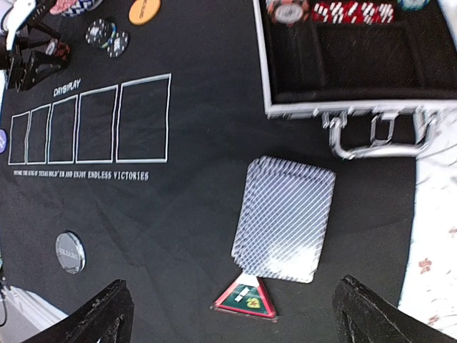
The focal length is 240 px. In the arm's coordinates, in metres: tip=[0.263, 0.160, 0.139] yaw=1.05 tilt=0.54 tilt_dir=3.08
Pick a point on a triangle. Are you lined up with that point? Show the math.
Triangle: at (246, 298)
Where the gripper would land: (265, 238)
Gap right in the image: about -0.019 m
Gap up in the image: about -0.069 m
Image right, in the arm's axes = (cos(yaw), sin(yaw)) = (cos(1.05), sin(1.05)) = (0.498, 0.867)
Image up, in the arm's axes = (-sin(yaw), cos(yaw)) = (-0.867, 0.498)
Move = gap right * image right + gap up * image up = -0.019 * (0.498, 0.867) + (-0.069) * (-0.867, 0.498) = (0.050, -0.051) m
Target = tip + move = (0.263, 0.160) + (0.050, -0.051) = (0.313, 0.109) m
Distance to move = sqrt(0.050^2 + (-0.051)^2) = 0.071 m
Lined up (within 0.02 m)? 0.071 >= 0.02, so no
